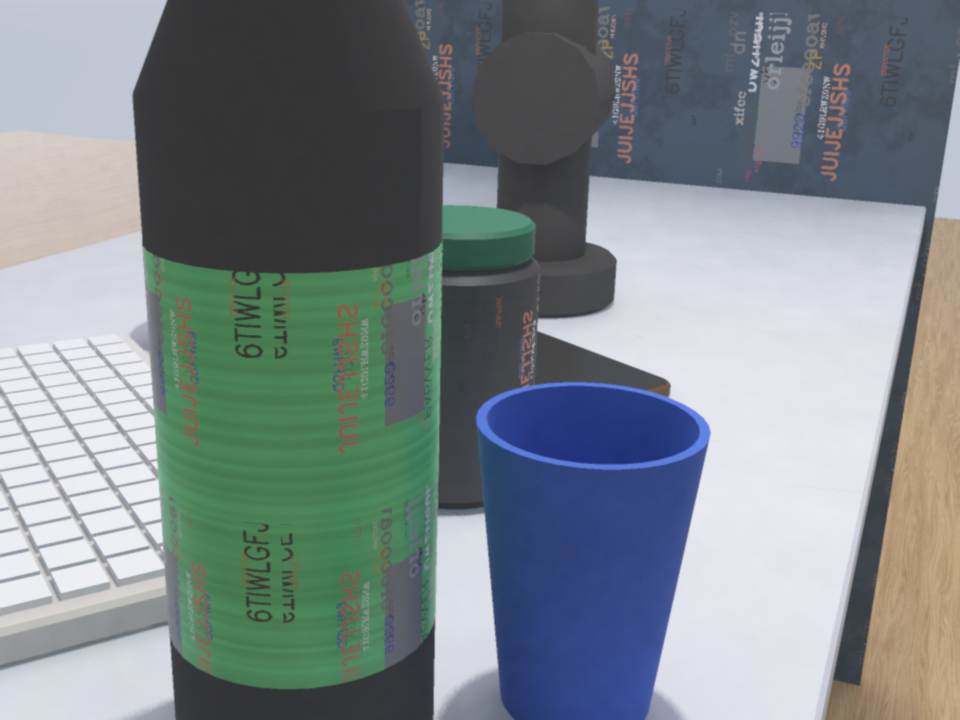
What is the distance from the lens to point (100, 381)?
0.57 m

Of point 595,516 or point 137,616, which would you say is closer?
point 595,516

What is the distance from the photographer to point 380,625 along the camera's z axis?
29.1 cm

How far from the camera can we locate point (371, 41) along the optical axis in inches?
9.86

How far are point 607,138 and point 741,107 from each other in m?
0.16

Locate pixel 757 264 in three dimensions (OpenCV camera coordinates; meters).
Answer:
(0.232, -0.080, 0.932)

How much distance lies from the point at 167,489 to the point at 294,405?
0.05 meters

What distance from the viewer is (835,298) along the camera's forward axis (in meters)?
0.83

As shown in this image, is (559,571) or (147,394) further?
(147,394)

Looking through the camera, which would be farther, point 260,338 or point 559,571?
point 559,571

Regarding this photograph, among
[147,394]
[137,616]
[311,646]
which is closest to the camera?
[311,646]

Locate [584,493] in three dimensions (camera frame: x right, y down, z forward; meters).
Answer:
(0.028, 0.036, 0.296)

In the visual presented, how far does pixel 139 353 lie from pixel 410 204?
1.310 ft

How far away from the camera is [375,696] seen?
0.30 metres

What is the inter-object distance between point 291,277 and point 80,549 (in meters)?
0.20

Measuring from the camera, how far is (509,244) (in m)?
0.45

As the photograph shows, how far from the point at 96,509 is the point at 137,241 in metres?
0.56

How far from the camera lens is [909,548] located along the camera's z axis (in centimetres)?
176.4

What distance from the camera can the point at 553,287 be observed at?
750mm

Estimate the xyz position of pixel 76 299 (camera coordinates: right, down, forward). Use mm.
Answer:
(-280, -42, 773)

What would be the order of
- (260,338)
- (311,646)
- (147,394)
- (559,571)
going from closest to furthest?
(260,338) < (311,646) < (559,571) < (147,394)

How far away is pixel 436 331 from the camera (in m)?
0.29

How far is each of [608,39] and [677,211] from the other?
0.27 meters
